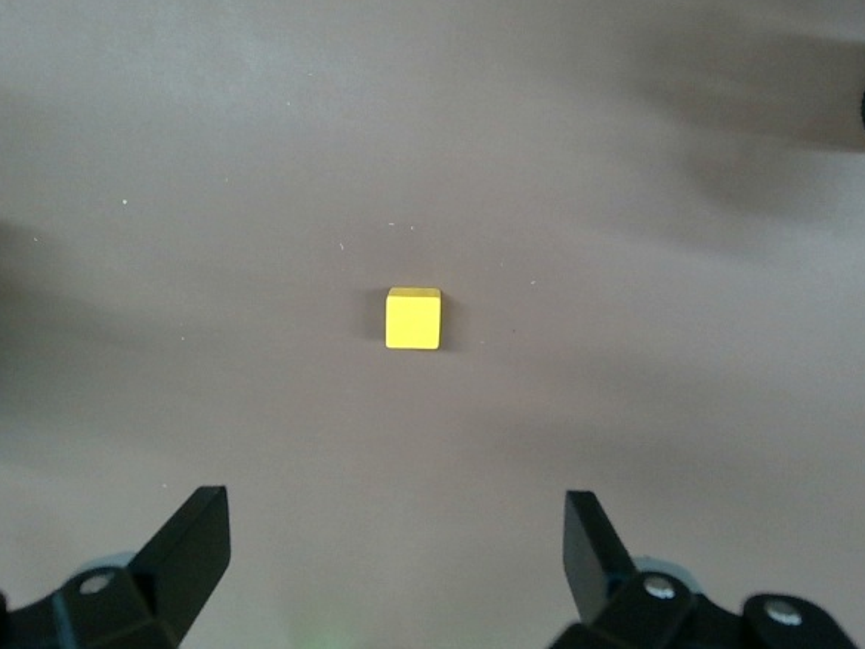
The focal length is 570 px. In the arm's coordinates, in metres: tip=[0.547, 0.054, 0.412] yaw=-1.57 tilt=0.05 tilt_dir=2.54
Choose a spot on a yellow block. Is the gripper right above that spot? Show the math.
Yellow block: pixel (414, 308)
Spot straight below the gripper: (436, 296)
Offset right in the picture ≈ -0.020 m
Offset up in the picture ≈ -0.011 m
Picture right, in the arm's axes = (cos(yaw), sin(yaw)) = (cos(-1.57), sin(-1.57)) = (0.001, -1.000)
Picture up, in the arm's axes = (-sin(yaw), cos(yaw)) = (1.000, 0.001)
Move = offset right × picture right + offset up × picture up = -0.020 × (0.001, -1.000) + (-0.011) × (1.000, 0.001) = (-0.011, 0.020) m
Target = tip + move = (0.547, 0.054) + (-0.011, 0.020) = (0.536, 0.074) m
Length of the move = √((-0.011)² + 0.020²) = 0.023 m
Lined up (within 0.02 m)? 0.023 ≥ 0.02, so no
